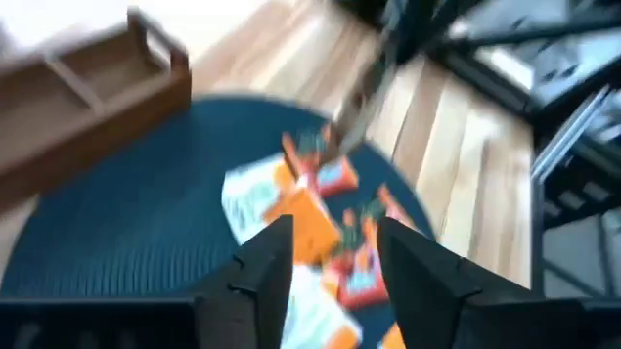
**How much distance separates the camera from point (72, 116)?**
27.6 cm.

**How much distance separates the camera from point (475, 103)?**
52.2 cm.

**How much distance separates the camera from point (560, 188)?**
57.5 cm.

**How much distance separates the camera from point (274, 184)?**
31.7 cm.

**How much distance separates the camera from point (420, 248)?**
8.0 cm.

